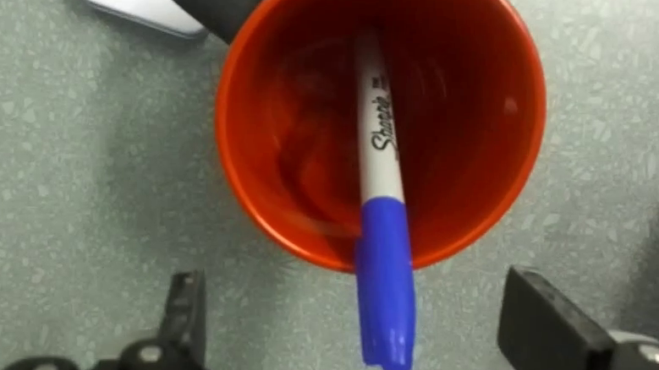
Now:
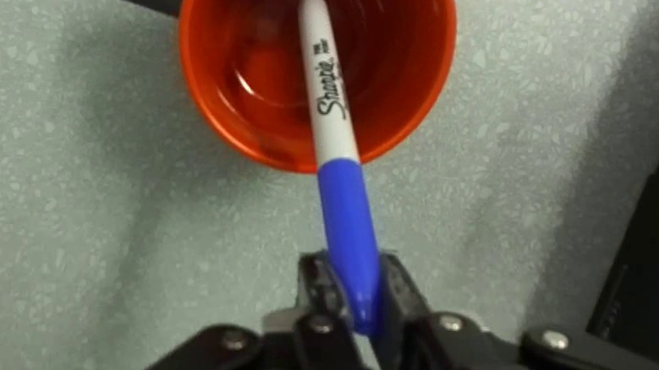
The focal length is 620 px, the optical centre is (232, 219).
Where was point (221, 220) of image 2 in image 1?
[226, 304]
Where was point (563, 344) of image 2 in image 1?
on the gripper
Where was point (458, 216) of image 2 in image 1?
[496, 316]
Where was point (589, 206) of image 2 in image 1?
[650, 314]
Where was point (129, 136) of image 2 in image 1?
[129, 205]
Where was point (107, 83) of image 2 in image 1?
[109, 146]
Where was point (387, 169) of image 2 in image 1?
hidden
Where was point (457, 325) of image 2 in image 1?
on the gripper
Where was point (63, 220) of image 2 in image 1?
[50, 294]
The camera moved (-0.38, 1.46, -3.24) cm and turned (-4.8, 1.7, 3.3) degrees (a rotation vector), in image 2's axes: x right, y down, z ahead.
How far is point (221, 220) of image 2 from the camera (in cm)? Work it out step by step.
Same point in image 1: (226, 304)
Lens distortion: small
With the camera's turn undone = (226, 304) rotated by (4.8, -1.7, -3.3) degrees = (211, 252)
Shift in y = 252 - 220 = 32 px
Pixels from centre = 252 - 219 = 33 px
Depth = (focal length × move down - pixels from centre × move ahead) / shift = (620 × 1.46 - 33 × (-3.24)) / 32 = (905.2 - (-106.92)) / 32 = 1012.12 / 32 = 31.6 cm
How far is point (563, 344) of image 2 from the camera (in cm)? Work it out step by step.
Same point in image 1: it moves with the camera, so can't triangulate
Depth ≈ 11.7 cm
